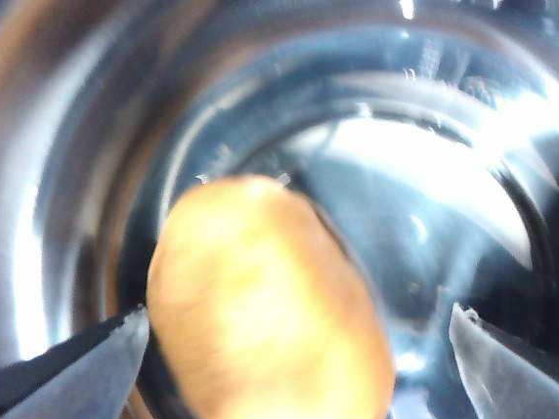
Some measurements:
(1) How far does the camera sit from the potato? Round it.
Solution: ~4 inches
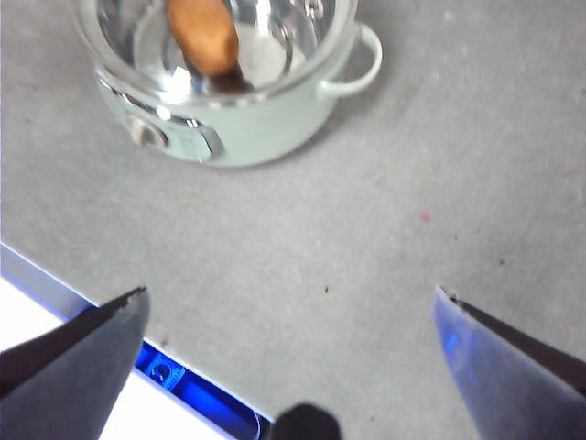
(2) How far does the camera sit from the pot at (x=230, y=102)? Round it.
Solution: ~13 inches
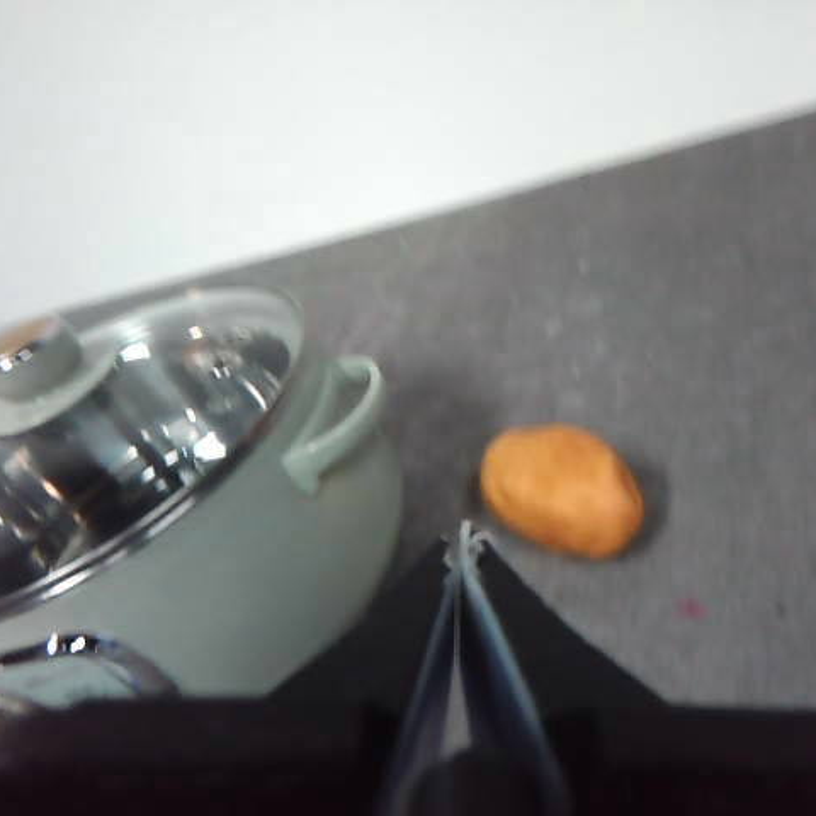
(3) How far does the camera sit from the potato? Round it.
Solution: ~14 inches
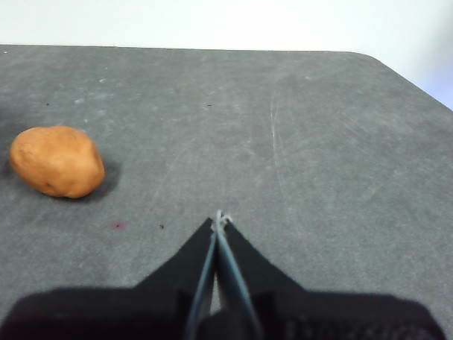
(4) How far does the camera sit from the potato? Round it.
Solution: ~11 inches
